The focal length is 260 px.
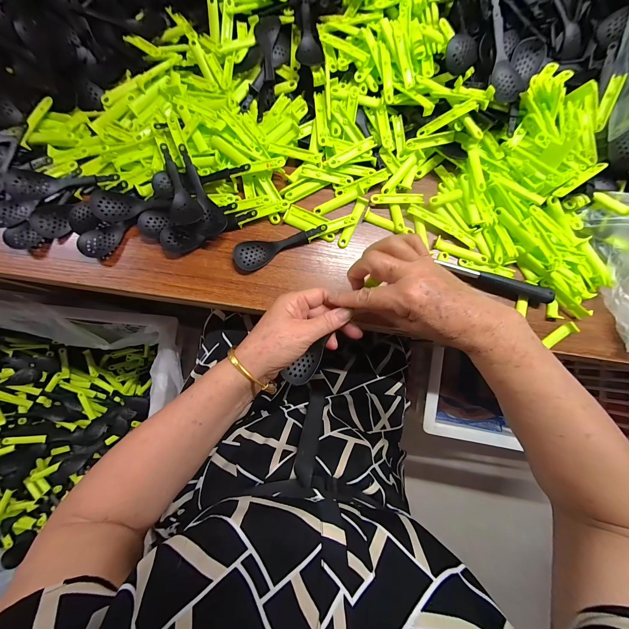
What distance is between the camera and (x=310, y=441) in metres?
0.346

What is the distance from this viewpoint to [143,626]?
14.8cm

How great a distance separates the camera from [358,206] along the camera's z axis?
0.383 m

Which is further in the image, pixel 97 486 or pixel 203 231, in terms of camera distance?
pixel 203 231

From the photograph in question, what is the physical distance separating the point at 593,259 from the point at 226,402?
507mm

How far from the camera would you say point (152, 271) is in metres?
0.359

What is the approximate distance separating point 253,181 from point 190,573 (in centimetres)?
40.8

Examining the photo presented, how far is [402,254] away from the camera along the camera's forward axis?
0.857ft

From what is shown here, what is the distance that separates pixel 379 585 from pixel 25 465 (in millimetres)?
896

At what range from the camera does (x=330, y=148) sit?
38.8 cm

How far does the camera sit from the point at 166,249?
360mm

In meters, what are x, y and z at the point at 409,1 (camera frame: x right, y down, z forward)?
(0.128, -0.420, 0.354)

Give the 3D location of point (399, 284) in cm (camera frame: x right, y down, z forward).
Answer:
(8.1, -2.9, 25.3)

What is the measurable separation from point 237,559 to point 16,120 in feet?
1.959

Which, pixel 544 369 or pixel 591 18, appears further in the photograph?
pixel 591 18

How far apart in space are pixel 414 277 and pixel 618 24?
19.70 inches

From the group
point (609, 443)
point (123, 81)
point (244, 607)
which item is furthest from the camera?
point (123, 81)

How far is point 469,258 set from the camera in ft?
1.227

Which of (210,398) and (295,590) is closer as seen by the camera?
(295,590)

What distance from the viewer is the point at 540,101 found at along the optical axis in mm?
344

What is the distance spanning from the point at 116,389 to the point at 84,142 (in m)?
0.593

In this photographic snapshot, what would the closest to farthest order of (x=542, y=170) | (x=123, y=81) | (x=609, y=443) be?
(x=609, y=443), (x=542, y=170), (x=123, y=81)

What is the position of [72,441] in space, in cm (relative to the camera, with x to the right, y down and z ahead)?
(-62.1, 32.6, 67.8)
